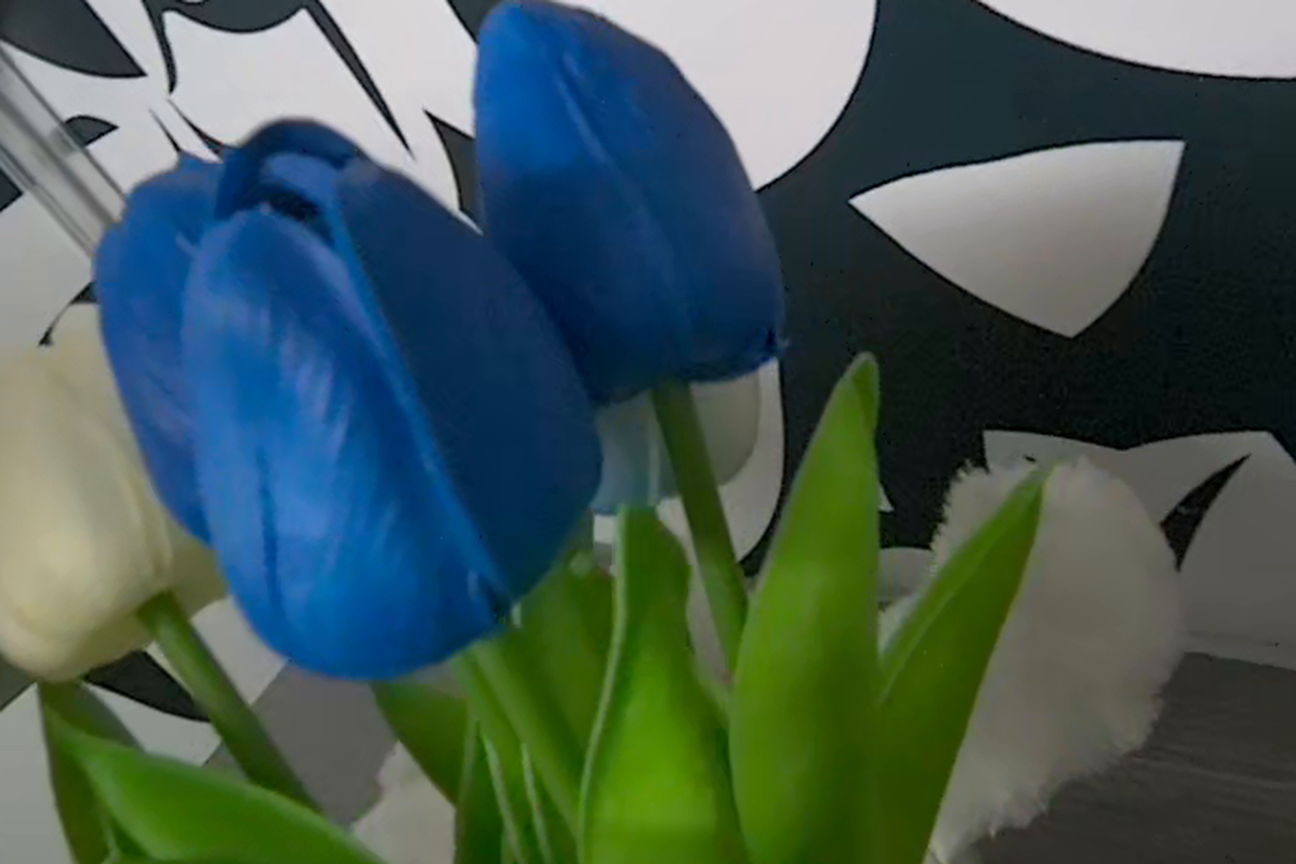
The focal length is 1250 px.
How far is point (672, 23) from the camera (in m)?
0.406
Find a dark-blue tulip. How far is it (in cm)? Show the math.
Position in the image: (616, 199)
Edge pixels: (530, 1), (690, 379)
Apparent size = sqrt((690 - 530)**2 + (379 - 1)**2) = 410 px
Real size ~ 4.1 cm
Distance from the camera = focal length * real size / apparent size = 1250 * 4.1 / 410 = 12.5 cm
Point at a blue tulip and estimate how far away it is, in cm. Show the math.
Position in the image: (380, 432)
Edge pixels: (188, 497), (516, 275)
Apparent size = sqrt((516 - 188)**2 + (497 - 275)**2) = 396 px
Real size ~ 3.3 cm
Distance from the camera = focal length * real size / apparent size = 1250 * 3.3 / 396 = 10.4 cm
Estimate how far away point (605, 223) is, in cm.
12.9
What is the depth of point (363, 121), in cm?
54.8
